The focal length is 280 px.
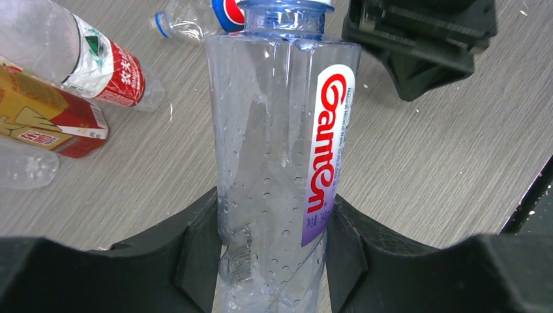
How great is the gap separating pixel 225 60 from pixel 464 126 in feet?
0.983

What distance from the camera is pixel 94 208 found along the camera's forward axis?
1.156 ft

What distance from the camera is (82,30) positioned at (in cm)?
25.3

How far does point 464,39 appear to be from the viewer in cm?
18.4

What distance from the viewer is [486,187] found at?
0.280 meters

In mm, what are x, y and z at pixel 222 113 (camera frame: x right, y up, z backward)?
(-18, 14, -94)

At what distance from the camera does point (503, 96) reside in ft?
0.964

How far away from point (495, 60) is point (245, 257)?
34.7 centimetres

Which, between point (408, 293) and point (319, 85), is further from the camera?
point (319, 85)

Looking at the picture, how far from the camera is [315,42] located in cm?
8.0

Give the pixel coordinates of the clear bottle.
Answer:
[280, 163]

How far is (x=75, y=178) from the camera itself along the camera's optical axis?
36.6 cm

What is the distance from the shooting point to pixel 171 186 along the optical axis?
34.0 centimetres

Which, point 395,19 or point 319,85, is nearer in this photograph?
point 319,85

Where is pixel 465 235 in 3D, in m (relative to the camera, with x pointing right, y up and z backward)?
(0.186, -0.077, -0.275)

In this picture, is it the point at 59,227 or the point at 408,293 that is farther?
the point at 59,227

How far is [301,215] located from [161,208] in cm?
28.2

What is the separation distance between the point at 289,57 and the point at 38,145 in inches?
13.69
